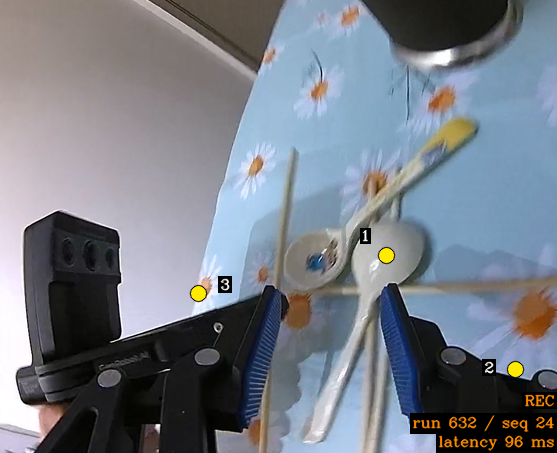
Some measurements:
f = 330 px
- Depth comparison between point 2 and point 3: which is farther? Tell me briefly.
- Point 3.
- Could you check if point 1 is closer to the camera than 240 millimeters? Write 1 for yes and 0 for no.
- 1
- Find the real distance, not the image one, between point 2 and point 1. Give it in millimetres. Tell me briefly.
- Estimated: 96 millimeters.
